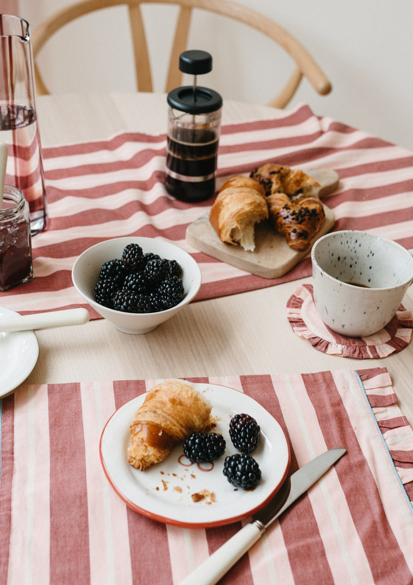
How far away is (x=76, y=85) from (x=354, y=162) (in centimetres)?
152

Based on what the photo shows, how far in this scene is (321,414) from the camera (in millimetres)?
831

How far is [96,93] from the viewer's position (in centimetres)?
155

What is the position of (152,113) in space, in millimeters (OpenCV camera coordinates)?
(-121, -399, 1497)

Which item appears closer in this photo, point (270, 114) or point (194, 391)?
point (194, 391)

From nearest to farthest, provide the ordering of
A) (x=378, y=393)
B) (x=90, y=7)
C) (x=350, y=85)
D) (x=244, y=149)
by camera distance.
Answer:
(x=378, y=393) < (x=244, y=149) < (x=90, y=7) < (x=350, y=85)

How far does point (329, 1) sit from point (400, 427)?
5.22 ft

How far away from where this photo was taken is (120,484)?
0.70 metres

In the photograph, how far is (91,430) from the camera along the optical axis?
0.78 meters

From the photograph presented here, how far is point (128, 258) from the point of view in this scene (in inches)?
37.8

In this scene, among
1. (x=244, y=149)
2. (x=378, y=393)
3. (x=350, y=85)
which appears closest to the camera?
(x=378, y=393)

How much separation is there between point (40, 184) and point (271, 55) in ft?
4.35

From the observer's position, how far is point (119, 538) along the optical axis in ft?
2.20

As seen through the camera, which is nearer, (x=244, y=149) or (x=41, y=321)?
(x=41, y=321)

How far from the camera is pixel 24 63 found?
1.05 m

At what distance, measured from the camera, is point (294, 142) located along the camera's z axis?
4.76ft

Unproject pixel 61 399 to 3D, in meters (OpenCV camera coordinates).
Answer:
(-0.18, 0.13, 0.82)

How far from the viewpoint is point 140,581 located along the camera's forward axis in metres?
0.64

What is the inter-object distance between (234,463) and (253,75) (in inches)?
71.4

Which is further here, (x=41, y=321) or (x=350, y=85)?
(x=350, y=85)

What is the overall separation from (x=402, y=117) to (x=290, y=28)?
449mm

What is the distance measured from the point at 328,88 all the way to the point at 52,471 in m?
1.20

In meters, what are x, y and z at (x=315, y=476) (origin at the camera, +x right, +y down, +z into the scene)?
(0.12, 0.20, 0.75)
